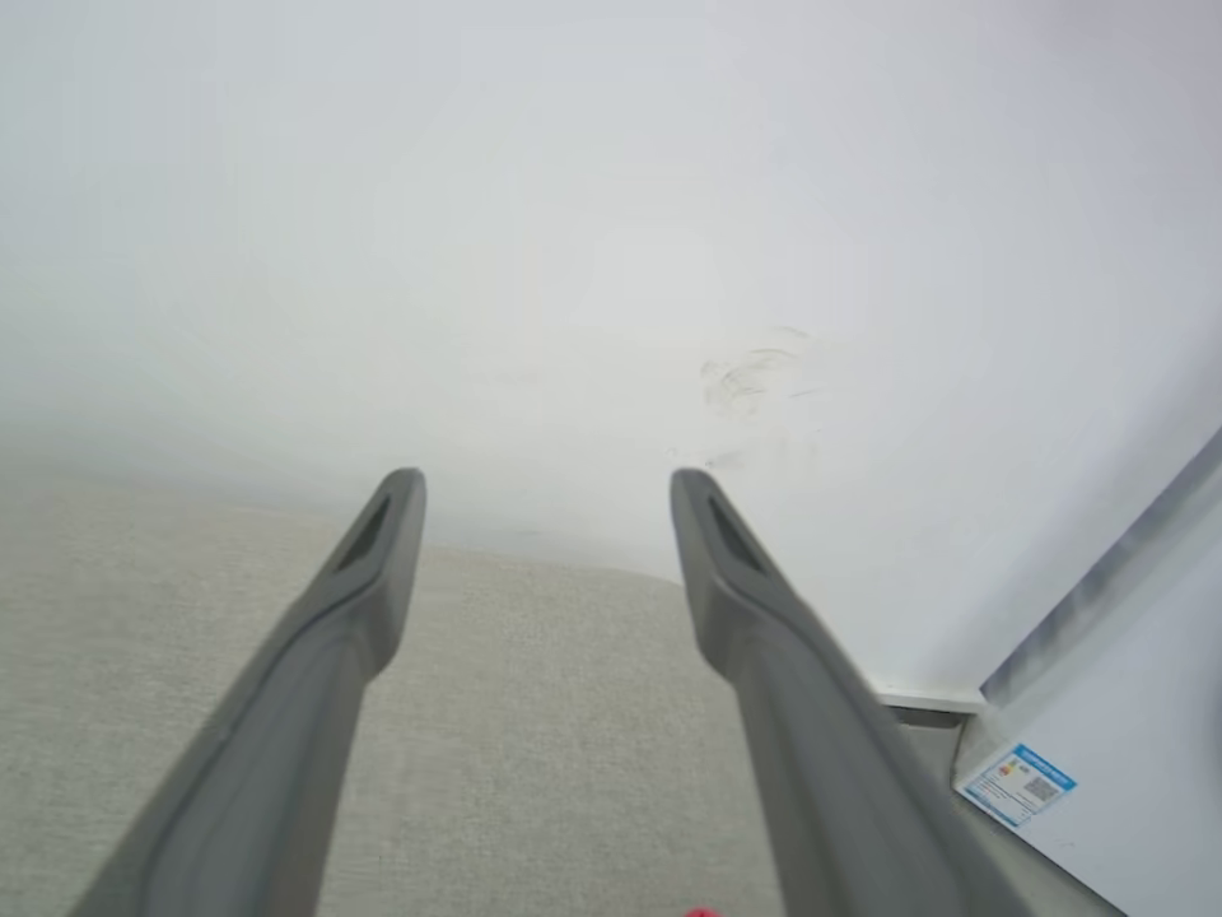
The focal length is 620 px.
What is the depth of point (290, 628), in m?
0.075
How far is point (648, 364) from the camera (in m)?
0.557
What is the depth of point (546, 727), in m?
0.330
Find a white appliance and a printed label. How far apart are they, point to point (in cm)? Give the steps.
White appliance: pixel (1099, 766), depth ≈ 67.6 cm
Printed label: pixel (1020, 785), depth ≈ 72.3 cm
Gap across the image ≈ 7.3 cm
Depth gap = 72.3 - 67.6 = 4.7 cm
Distance = √(gap across the image² + depth gap²) = √(7.3² + 4.7²) = 8.7 cm
